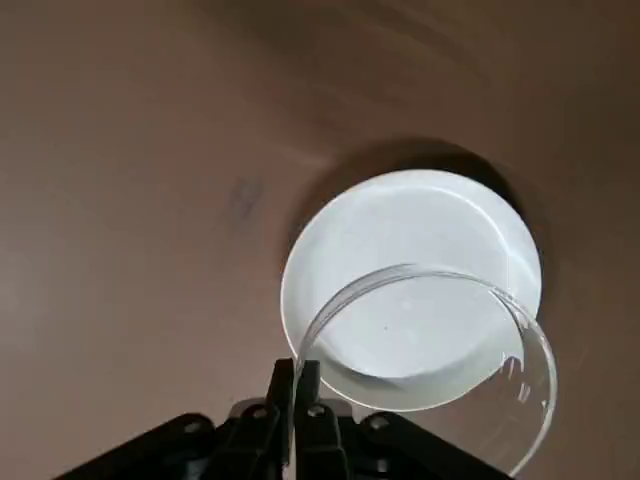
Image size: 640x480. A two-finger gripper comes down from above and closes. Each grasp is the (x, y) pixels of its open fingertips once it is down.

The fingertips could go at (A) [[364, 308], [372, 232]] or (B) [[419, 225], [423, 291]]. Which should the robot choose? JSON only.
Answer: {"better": "A", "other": "slips"}

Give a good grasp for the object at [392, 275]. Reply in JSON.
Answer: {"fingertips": [[377, 236], [383, 307]]}

